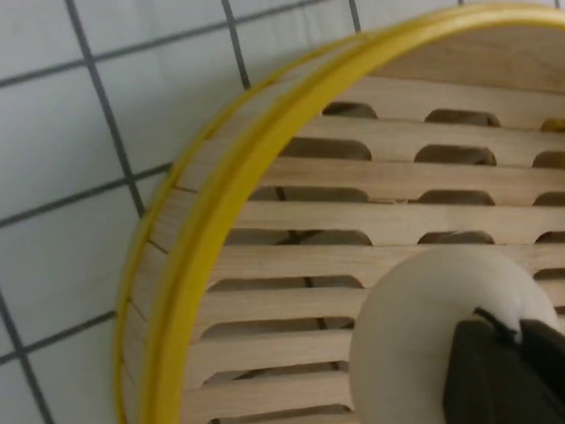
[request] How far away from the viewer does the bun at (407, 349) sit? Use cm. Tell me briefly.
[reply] 12.0 cm from the camera.
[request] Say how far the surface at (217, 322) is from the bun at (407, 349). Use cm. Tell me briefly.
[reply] approx 7.0 cm
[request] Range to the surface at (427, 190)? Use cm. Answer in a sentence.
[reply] The camera is 20.6 cm from the surface at (427, 190).
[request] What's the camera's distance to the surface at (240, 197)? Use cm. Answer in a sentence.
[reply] I'd say 14.4 cm.
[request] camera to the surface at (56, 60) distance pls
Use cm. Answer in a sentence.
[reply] The depth is 18.7 cm.
